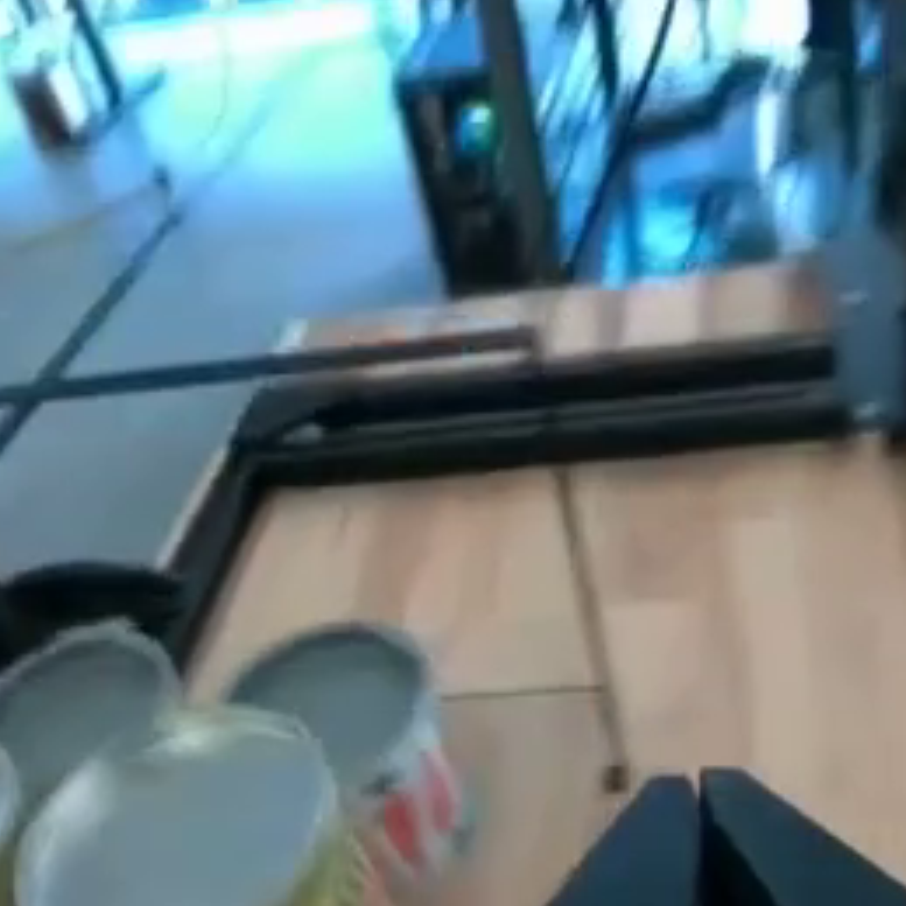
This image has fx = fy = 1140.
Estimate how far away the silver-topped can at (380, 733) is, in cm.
32.6
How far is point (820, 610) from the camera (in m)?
0.449
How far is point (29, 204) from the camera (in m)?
3.268
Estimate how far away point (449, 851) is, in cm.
32.4
